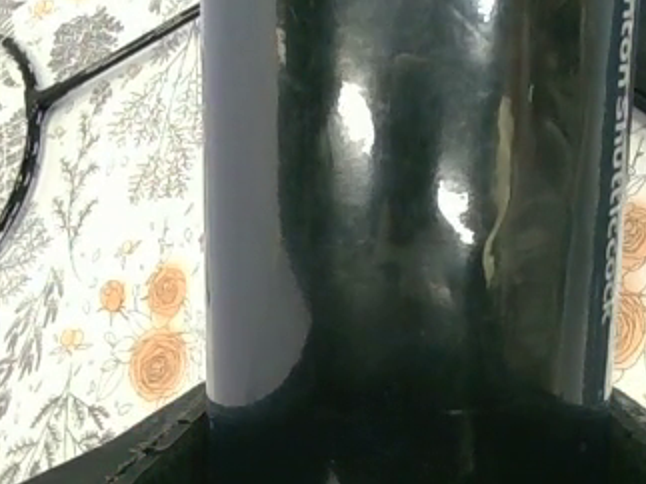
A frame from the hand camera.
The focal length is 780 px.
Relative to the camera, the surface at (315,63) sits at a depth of 9.9 centimetres.
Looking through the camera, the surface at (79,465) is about 10.2 centimetres away.
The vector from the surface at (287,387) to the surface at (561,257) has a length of 4.1 centimetres.
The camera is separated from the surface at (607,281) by 10.9 centimetres.
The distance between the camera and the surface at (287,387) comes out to 10.6 centimetres.
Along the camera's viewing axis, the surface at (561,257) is 10.2 centimetres out.
